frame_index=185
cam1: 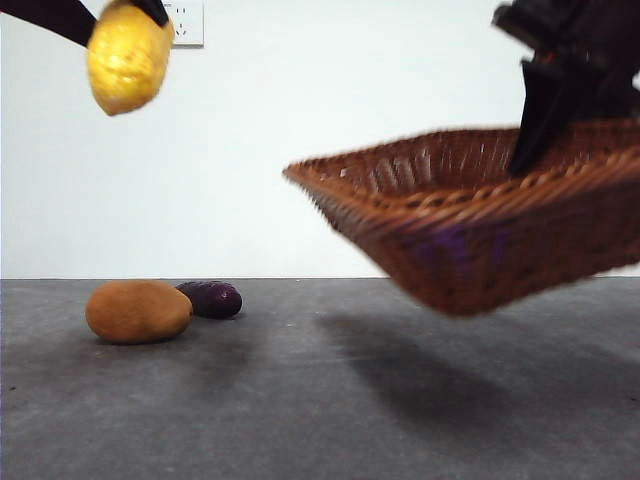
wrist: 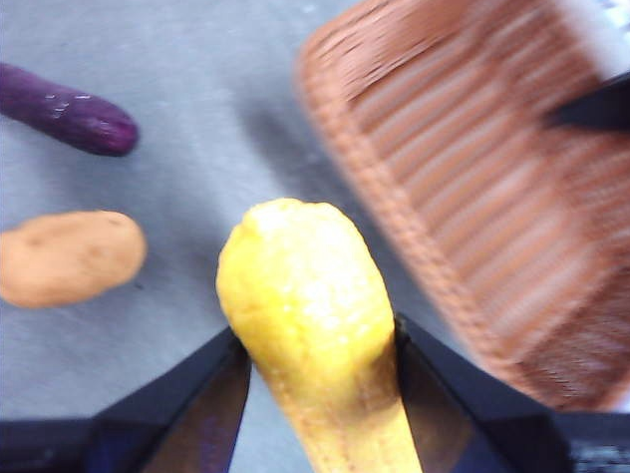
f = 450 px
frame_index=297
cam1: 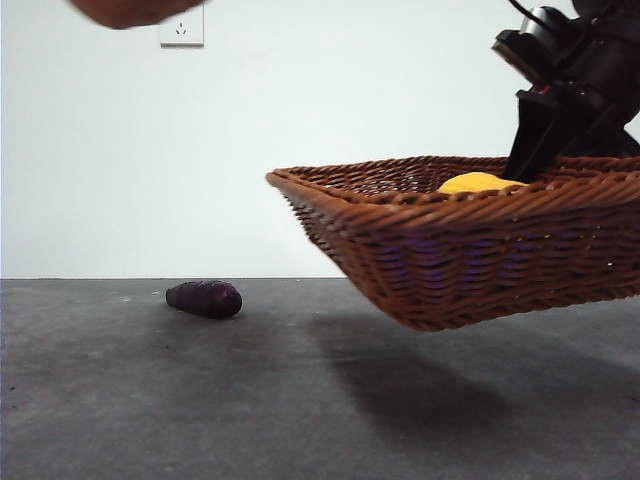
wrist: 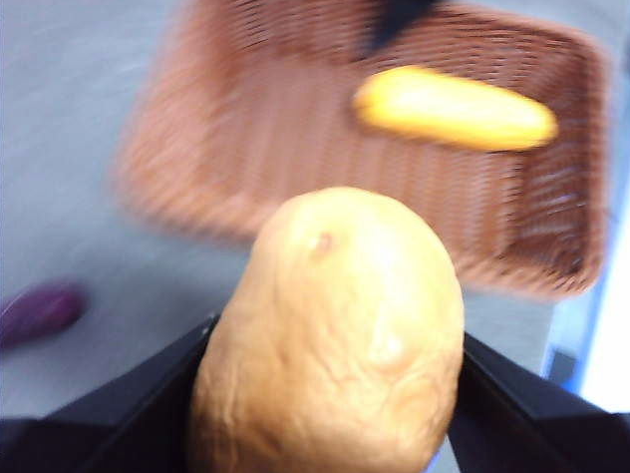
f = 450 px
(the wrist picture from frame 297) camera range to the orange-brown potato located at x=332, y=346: 78 mm
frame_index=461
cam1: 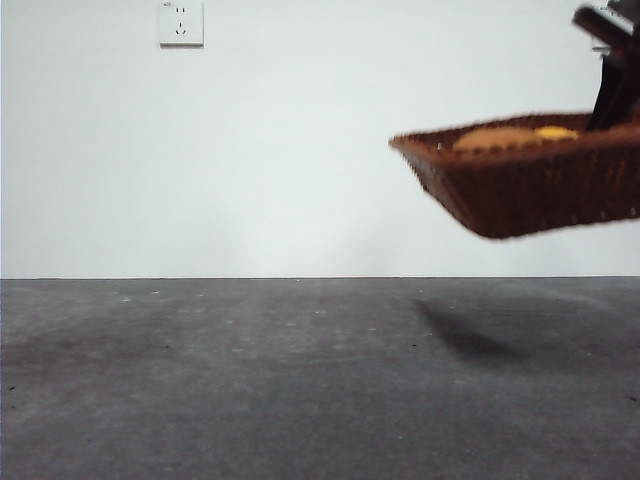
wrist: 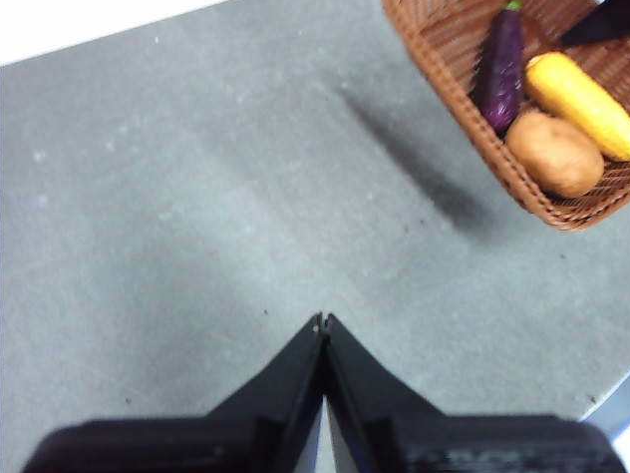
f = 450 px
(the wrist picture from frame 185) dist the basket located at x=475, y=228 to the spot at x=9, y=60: 425 mm
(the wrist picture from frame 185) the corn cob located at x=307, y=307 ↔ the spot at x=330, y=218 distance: 30 mm
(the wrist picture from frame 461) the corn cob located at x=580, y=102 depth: 371 mm
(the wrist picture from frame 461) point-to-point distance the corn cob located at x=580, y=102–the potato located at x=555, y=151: 51 mm
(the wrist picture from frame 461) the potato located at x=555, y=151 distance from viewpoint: 361 mm
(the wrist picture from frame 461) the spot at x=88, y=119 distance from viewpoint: 606 mm
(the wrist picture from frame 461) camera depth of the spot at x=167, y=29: 724 mm
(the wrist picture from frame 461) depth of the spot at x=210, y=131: 606 mm
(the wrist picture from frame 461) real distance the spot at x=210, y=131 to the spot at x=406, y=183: 266 mm
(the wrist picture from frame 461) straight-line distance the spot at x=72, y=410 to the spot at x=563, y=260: 531 mm
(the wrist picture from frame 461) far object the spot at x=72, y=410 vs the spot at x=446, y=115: The spot at x=446, y=115
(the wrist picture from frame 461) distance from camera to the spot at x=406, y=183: 569 mm
